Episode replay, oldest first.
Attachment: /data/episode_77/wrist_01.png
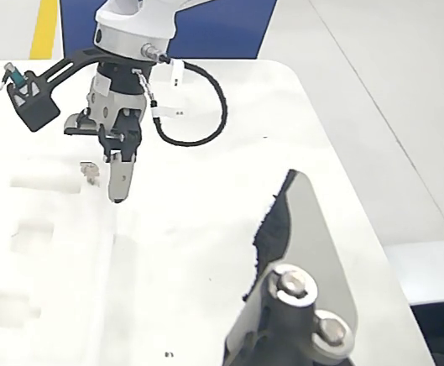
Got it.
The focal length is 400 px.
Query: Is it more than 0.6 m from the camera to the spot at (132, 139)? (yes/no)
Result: No
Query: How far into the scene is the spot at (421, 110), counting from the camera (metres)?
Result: 1.863 m from the camera.
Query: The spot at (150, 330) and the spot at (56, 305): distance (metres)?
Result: I get 0.110 m.
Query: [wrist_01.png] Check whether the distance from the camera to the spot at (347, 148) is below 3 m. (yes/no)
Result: Yes
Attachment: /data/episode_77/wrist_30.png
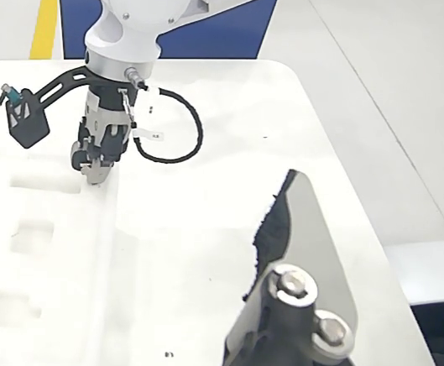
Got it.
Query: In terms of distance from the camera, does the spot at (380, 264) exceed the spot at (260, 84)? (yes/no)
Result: No
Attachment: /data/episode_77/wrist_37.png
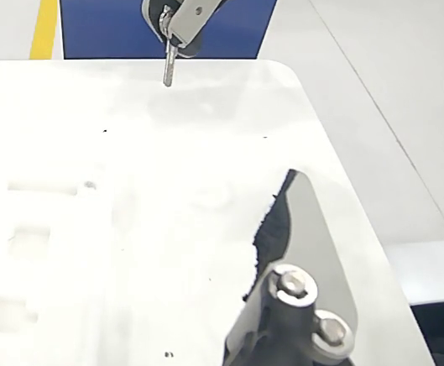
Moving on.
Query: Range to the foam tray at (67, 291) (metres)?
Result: Its depth is about 0.430 m.
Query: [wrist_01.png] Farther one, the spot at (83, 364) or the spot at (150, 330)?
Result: The spot at (150, 330), it's more distant.
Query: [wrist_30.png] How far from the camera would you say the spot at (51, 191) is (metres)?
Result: I'd say 0.502 m.
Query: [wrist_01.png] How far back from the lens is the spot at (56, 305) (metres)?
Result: It's 0.418 m away.
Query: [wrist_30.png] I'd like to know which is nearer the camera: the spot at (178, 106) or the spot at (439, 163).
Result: The spot at (178, 106), by the look of it.
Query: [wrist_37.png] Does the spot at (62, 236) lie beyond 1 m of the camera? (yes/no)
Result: No
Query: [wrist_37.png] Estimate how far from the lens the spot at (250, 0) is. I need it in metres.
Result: 0.771 m or so.
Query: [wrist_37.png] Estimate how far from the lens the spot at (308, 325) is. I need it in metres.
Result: About 0.091 m from the camera.
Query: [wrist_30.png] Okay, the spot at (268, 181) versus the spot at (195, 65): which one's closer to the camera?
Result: The spot at (268, 181) is nearer the lens.
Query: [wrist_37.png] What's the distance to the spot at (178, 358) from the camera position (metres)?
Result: Around 0.452 m.
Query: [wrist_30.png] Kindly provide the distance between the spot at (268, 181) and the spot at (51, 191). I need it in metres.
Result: Roughly 0.315 m in a straight line.
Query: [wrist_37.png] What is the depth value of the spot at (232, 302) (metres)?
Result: The spot at (232, 302) sits about 0.511 m away.
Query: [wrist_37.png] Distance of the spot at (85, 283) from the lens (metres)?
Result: The depth is 0.441 m.
